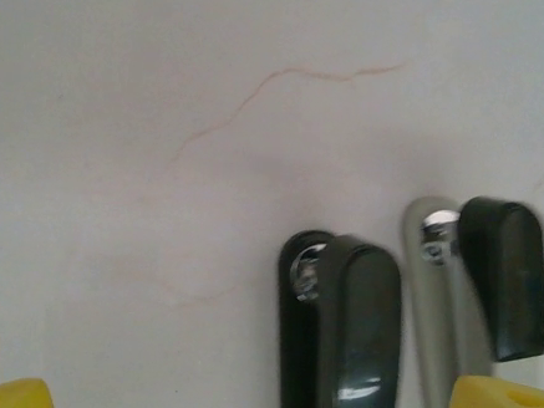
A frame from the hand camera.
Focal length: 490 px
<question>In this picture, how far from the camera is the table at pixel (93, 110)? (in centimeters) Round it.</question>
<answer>About 21 cm</answer>
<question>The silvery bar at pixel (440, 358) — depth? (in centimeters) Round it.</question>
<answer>About 24 cm</answer>
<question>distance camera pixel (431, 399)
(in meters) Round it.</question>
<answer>About 0.24 m</answer>
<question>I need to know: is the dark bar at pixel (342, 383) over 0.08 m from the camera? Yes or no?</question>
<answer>Yes</answer>
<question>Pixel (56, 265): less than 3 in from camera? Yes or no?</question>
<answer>No</answer>
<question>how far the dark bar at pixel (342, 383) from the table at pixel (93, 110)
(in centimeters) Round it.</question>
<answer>About 15 cm</answer>
